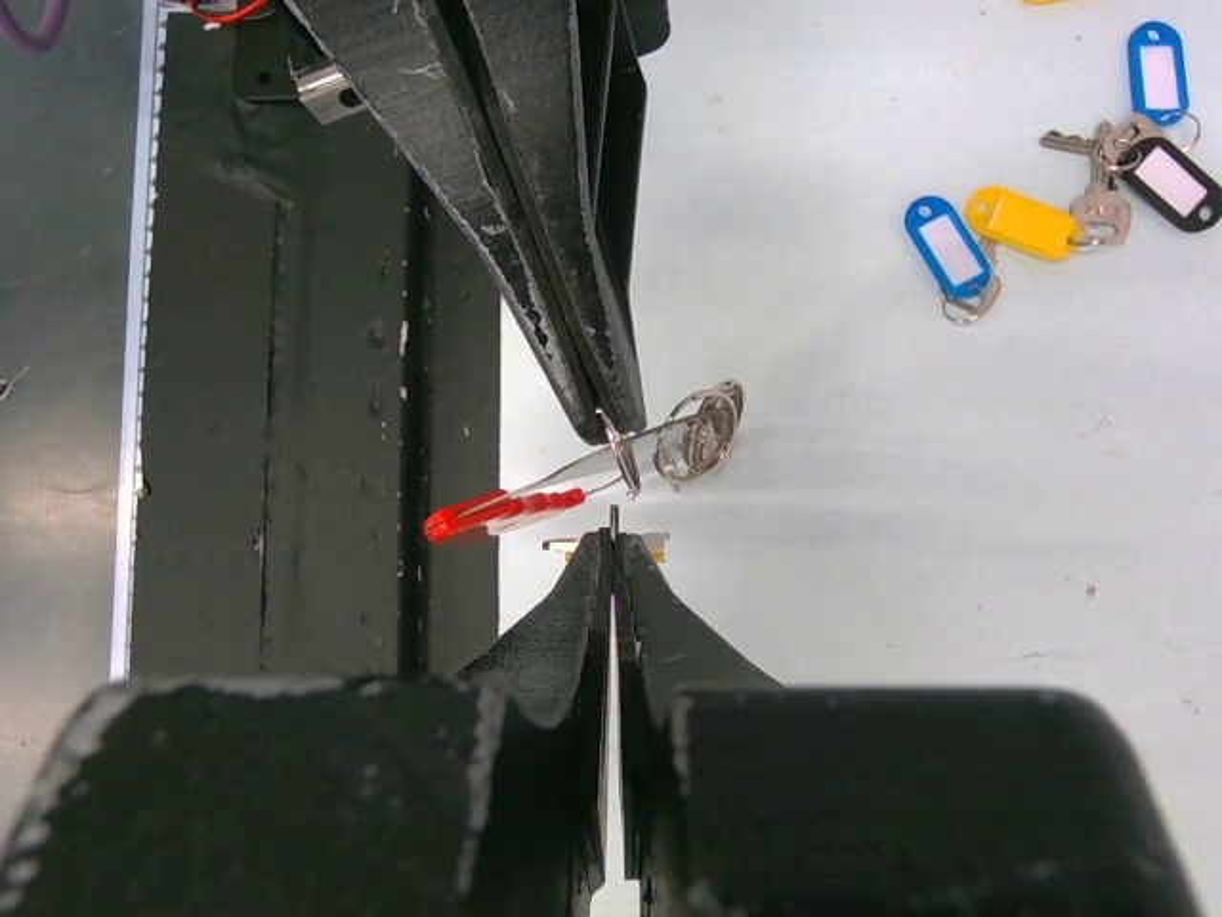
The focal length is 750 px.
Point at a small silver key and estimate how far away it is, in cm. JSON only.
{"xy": [1104, 214], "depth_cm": 31.6}
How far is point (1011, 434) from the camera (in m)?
0.313
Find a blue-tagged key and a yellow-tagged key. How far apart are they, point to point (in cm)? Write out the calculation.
Blue-tagged key: pixel (957, 258), depth: about 31.6 cm
Yellow-tagged key: pixel (1007, 218), depth: about 31.6 cm
Difference across the image: about 2.8 cm
Depth difference = 31.6 - 31.6 = 0.0 cm
Total distance = sqrt(difference across the image^2 + depth difference^2) = sqrt(2.8^2 + 0.0^2) = 2.8 cm
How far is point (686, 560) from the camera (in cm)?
31.6
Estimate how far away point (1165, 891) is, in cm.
2.9
